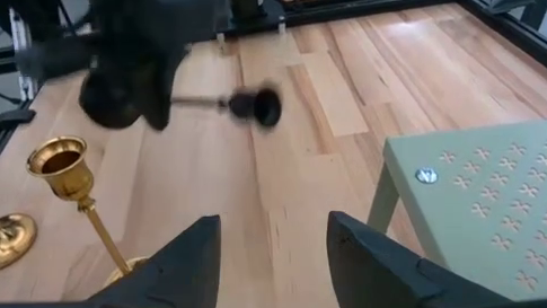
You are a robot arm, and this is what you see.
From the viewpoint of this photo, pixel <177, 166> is 40.4 centimetres away.
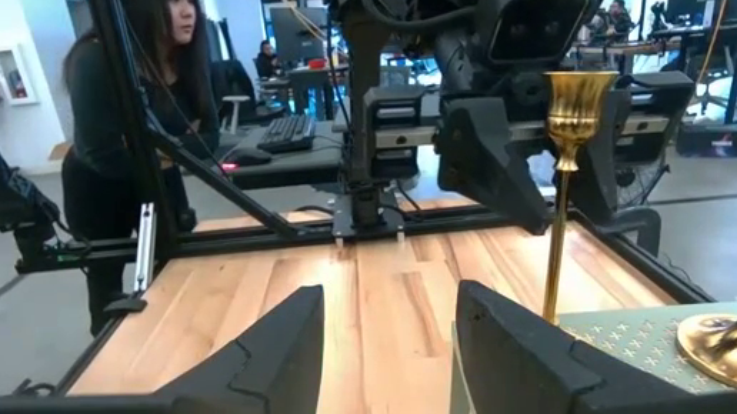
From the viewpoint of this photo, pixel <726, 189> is 301.3 centimetres away.
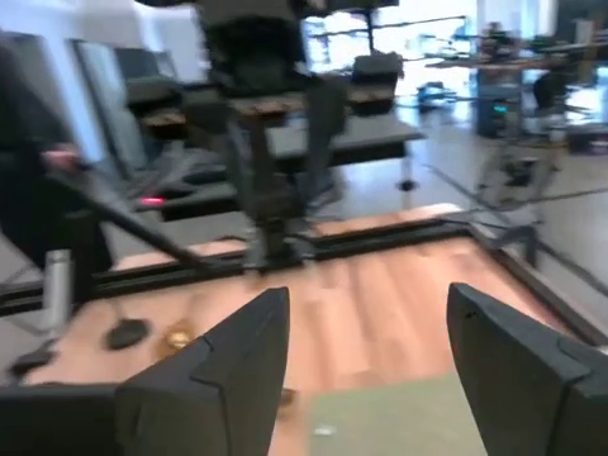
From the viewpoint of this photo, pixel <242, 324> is 7.9 centimetres away.
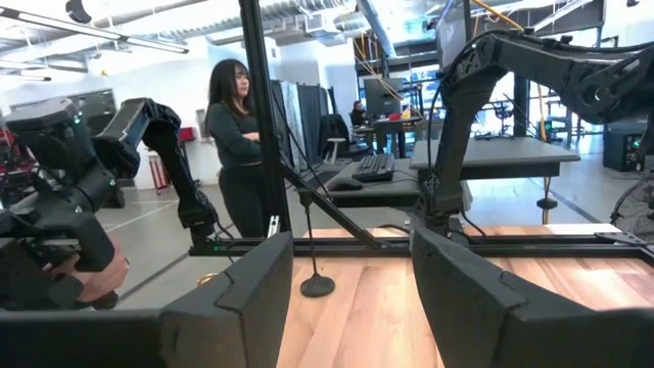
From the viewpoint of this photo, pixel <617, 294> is 51.6 centimetres away.
